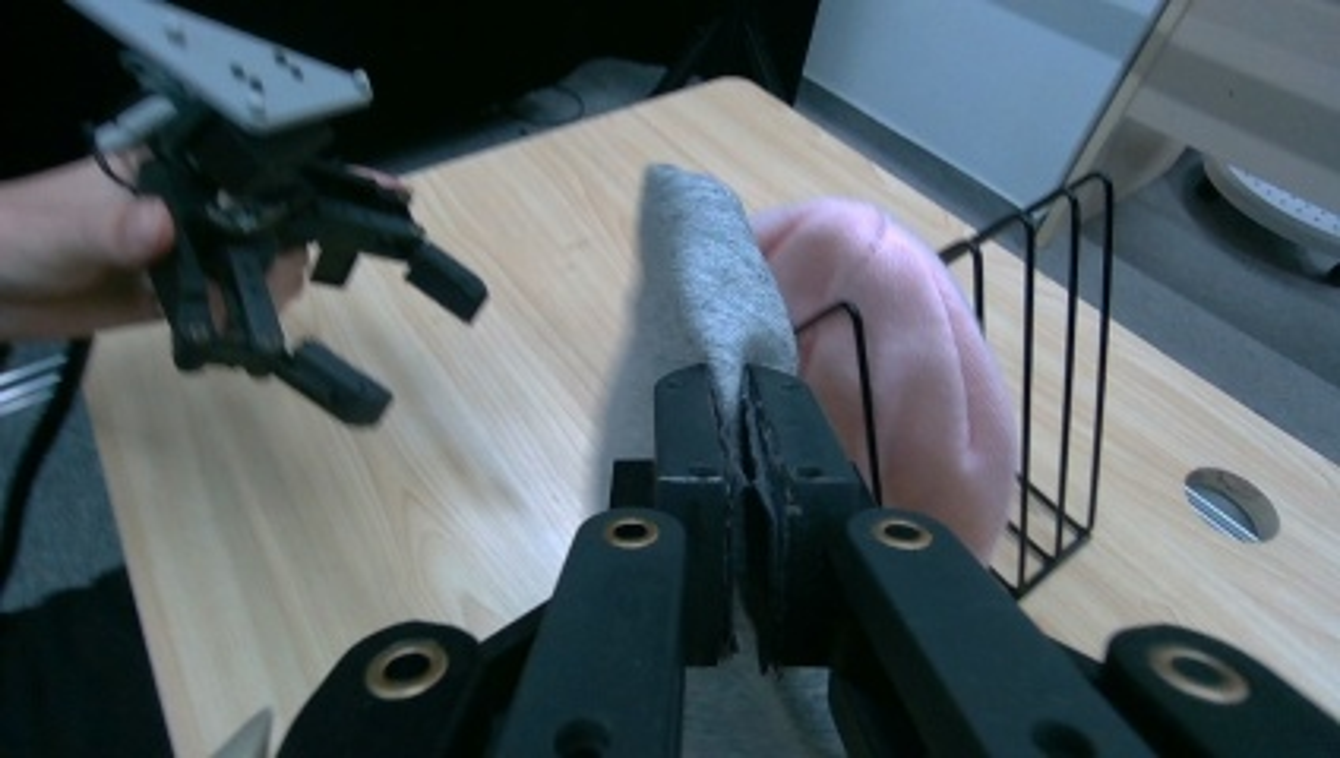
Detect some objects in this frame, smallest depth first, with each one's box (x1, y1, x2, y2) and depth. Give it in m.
1. pink plush cloth: [752, 199, 1018, 562]; 0.226 m
2. black wire rack: [796, 174, 1112, 597]; 0.484 m

